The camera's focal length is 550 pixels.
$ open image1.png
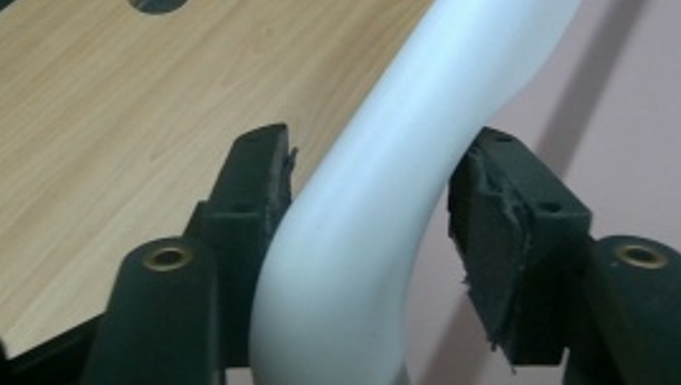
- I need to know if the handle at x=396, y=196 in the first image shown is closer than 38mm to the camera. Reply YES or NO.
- NO
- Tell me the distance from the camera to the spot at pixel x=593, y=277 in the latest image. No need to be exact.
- 76mm
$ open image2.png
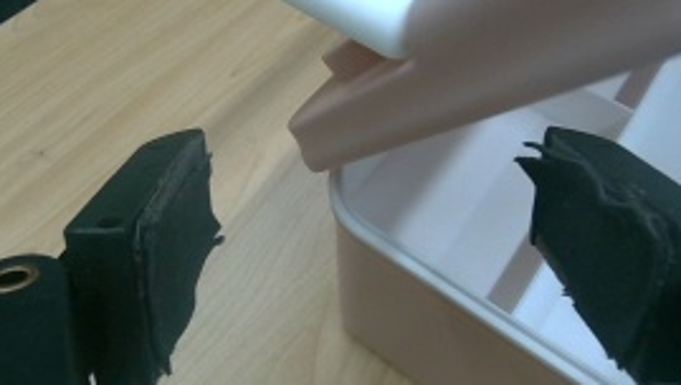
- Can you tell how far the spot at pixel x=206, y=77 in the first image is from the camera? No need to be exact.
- 401mm
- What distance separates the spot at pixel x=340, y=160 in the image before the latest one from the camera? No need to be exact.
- 91mm
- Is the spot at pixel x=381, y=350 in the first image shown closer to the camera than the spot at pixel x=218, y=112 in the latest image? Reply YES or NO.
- YES
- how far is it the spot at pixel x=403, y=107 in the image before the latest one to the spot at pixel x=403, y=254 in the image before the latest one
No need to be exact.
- 25mm
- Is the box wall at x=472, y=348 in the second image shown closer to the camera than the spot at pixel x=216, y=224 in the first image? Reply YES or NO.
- NO
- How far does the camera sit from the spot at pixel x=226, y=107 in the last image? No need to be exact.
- 379mm
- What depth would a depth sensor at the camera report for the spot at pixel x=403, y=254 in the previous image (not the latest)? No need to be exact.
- 90mm
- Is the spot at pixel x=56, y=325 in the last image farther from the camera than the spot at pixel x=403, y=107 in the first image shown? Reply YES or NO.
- NO
